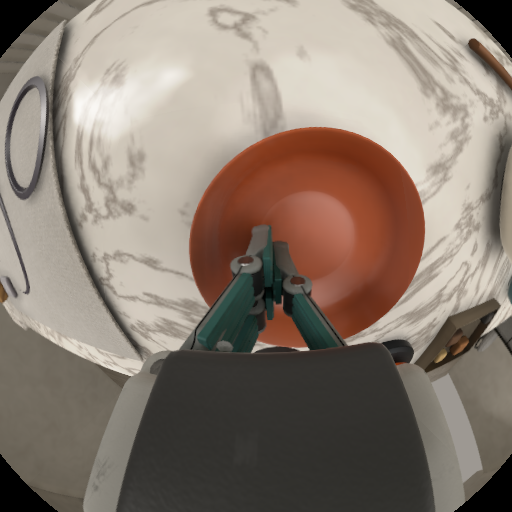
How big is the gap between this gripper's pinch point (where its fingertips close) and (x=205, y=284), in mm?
54

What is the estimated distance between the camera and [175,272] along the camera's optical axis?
202 millimetres

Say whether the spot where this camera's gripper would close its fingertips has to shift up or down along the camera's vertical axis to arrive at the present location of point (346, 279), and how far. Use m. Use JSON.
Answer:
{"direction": "down", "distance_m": 0.019}

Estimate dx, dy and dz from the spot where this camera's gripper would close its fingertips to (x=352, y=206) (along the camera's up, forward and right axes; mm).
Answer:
(47, 17, 71)

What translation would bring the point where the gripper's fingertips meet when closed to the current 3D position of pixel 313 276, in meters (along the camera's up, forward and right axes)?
(-0.016, 0.055, 0.046)

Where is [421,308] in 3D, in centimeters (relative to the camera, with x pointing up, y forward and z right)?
(-8.2, 21.8, 25.7)

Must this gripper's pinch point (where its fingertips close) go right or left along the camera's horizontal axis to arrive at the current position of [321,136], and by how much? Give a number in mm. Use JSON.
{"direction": "right", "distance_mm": 26}

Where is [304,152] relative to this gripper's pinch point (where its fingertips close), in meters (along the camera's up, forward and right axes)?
(0.075, -0.015, 0.022)

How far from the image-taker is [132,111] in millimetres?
119

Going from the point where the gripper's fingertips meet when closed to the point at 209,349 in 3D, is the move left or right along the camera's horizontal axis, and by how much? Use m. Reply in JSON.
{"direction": "left", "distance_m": 0.026}

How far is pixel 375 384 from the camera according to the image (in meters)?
0.015

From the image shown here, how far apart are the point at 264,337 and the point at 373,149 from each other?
17.2 centimetres

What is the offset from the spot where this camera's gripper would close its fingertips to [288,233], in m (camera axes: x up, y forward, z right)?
(0.024, 0.035, 0.017)

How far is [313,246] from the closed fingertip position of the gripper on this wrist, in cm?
5.8

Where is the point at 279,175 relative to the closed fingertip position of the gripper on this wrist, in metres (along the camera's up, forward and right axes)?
(0.065, 0.004, 0.007)

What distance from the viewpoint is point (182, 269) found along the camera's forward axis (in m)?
0.199

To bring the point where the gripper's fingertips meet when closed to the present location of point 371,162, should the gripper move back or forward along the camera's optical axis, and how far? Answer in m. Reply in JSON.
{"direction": "back", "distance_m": 0.028}

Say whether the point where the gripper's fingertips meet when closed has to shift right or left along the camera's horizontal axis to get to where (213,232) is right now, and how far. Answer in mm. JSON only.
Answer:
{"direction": "left", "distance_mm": 43}

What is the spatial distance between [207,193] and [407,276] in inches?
6.63

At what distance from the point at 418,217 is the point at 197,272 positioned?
16.8 centimetres
